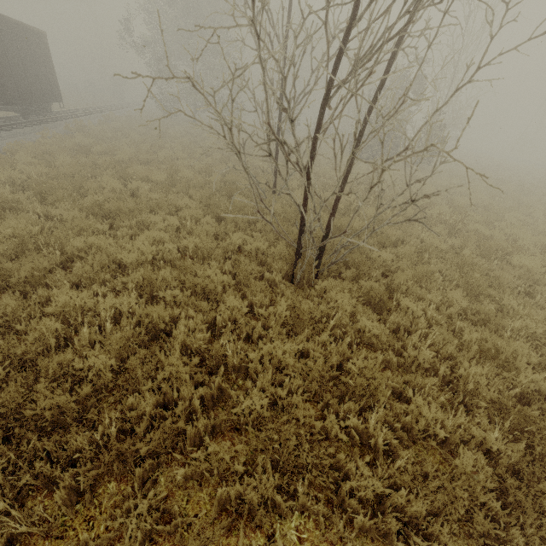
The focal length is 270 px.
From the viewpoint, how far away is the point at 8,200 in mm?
6758

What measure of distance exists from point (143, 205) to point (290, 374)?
6405 mm

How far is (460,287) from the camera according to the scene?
5777 mm

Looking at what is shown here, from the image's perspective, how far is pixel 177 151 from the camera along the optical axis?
45.2 ft

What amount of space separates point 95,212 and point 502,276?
32.6 feet

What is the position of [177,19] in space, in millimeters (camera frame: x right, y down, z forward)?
(-7301, -19480, 20953)

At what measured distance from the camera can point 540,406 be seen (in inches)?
142

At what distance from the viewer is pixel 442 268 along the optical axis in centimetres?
663

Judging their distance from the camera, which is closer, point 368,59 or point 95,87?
point 368,59

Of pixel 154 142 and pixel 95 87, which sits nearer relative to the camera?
pixel 154 142

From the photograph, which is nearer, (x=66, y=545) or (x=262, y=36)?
(x=66, y=545)

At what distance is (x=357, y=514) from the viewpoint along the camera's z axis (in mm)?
2623

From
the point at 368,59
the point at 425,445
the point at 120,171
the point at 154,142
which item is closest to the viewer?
the point at 425,445

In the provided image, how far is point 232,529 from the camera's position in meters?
2.46

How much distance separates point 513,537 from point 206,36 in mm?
31207

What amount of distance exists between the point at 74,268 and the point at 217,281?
8.43ft

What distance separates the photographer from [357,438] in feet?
9.71

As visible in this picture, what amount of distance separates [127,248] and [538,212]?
15.2 m

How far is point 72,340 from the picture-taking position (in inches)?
142

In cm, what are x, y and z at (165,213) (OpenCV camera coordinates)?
(-303, -166, 765)

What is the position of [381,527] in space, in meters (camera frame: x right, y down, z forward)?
(0.96, 2.25, 2.41)

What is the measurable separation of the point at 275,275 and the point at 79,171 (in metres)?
8.86

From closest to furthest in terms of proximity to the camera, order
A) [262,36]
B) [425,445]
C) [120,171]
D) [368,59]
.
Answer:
[425,445], [368,59], [262,36], [120,171]
